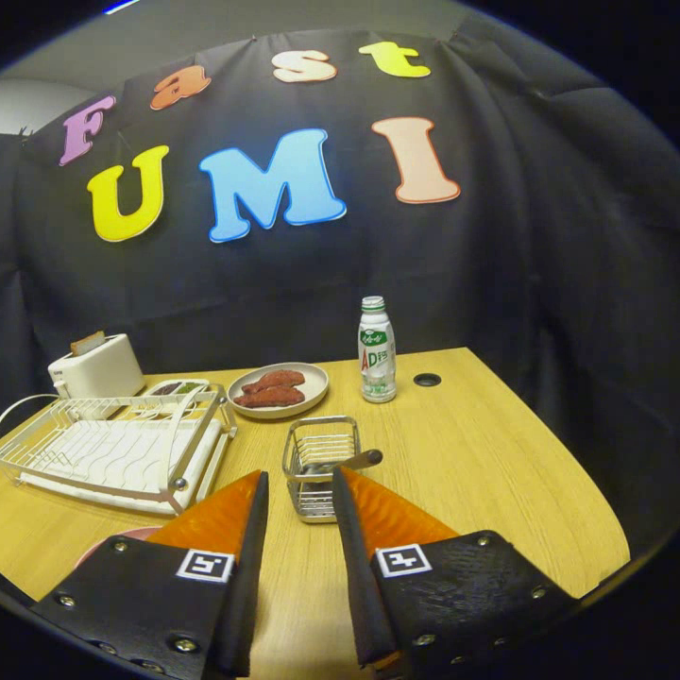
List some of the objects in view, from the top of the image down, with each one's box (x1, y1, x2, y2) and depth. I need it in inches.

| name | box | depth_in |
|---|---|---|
| orange letter | [371, 117, 460, 204] | 23.4 |
| blue letter | [198, 128, 347, 243] | 24.7 |
| yellow letter | [87, 145, 169, 242] | 29.1 |
| white green bottle | [358, 296, 397, 402] | 19.1 |
| white toaster | [48, 334, 144, 399] | 24.7 |
| white round plate | [227, 362, 329, 419] | 24.1 |
| brown sausage | [235, 385, 305, 408] | 22.4 |
| metal wire basket | [282, 416, 362, 523] | 16.4 |

